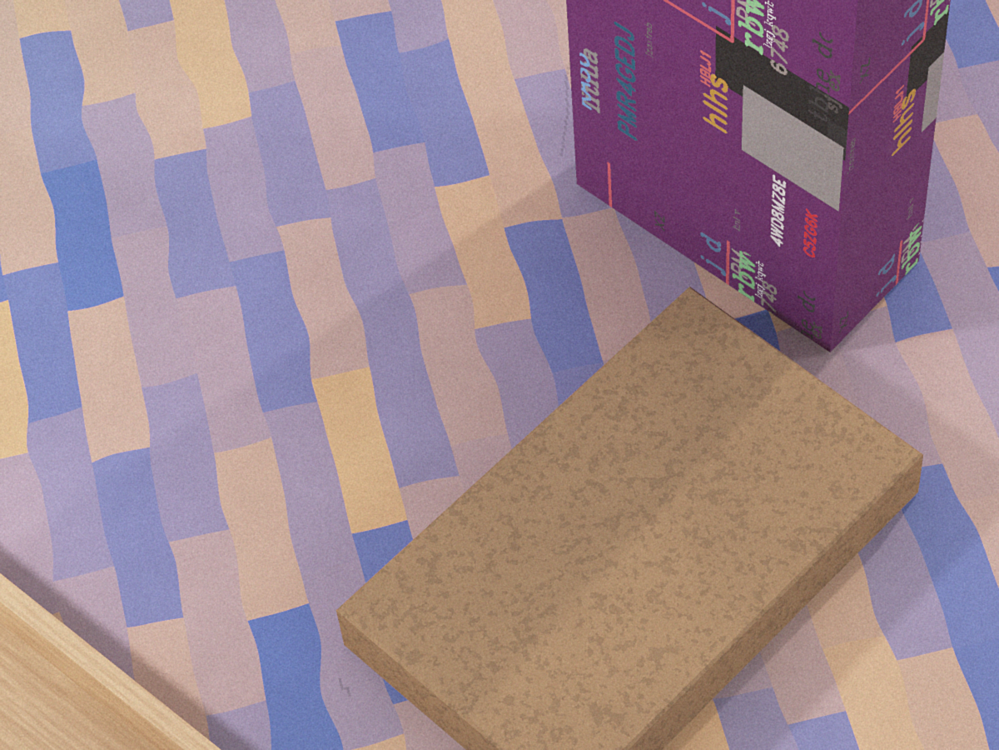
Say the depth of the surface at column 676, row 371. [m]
0.72 meters from the camera.
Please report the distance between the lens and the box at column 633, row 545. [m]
Maybe 0.69 meters.
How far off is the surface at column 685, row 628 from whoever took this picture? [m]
Close to 0.67 meters.
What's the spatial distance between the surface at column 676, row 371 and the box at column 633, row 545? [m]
Around 0.06 meters.
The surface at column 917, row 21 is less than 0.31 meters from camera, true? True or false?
false
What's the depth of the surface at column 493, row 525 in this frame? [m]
Around 0.69 meters.
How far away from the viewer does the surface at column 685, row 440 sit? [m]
It's roughly 0.70 meters from the lens.
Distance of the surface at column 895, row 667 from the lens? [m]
0.69 meters or so.
